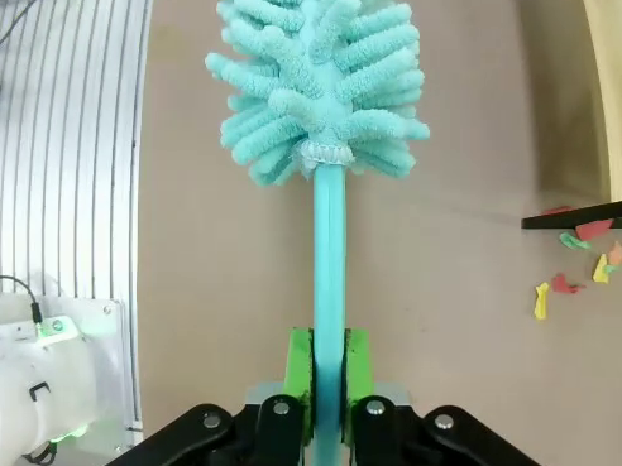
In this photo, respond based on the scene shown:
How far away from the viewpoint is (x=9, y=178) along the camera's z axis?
60.5cm

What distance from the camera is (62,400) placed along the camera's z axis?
18.45 inches

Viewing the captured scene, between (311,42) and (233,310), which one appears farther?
(233,310)

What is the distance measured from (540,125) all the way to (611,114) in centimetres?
16.6

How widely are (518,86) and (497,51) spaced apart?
0.146 feet

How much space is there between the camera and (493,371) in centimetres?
42.8

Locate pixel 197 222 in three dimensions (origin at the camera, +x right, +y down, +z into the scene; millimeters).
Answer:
(-113, -10, 447)

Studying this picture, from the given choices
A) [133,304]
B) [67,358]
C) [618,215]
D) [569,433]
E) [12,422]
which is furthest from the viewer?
[133,304]

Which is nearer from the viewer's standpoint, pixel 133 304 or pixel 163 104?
pixel 163 104

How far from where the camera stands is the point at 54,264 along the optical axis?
596 mm

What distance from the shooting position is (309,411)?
0.371ft

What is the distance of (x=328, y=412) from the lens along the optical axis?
0.13m

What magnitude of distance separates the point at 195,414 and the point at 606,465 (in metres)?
0.55

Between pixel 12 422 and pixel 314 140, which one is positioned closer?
pixel 314 140

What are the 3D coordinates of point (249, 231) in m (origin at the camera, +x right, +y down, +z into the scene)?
(-0.060, -0.001, 0.444)

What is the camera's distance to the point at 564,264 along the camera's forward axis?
0.43m

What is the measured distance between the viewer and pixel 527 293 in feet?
1.41

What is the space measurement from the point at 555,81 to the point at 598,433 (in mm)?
403

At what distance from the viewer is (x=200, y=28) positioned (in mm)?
452

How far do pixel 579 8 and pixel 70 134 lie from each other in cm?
65.3

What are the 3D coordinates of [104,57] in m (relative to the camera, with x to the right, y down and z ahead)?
(-0.311, -0.264, 0.604)

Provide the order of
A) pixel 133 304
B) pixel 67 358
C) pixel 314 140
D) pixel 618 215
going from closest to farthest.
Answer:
pixel 314 140
pixel 618 215
pixel 67 358
pixel 133 304

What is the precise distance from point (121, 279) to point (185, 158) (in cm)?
23.9
